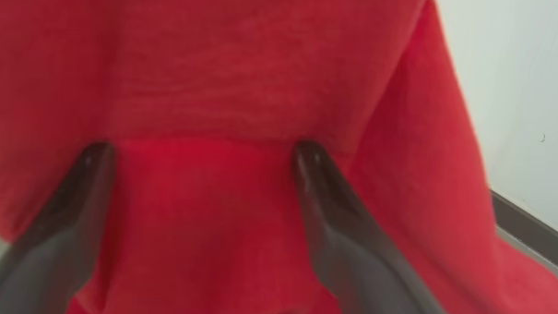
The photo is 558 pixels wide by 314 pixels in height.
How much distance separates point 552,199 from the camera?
1.992 ft

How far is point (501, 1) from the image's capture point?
522 mm

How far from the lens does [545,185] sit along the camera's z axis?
1.985 ft

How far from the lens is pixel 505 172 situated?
640 mm

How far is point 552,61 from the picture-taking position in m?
0.515

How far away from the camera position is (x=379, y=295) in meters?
0.075

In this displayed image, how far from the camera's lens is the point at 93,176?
9.4 centimetres
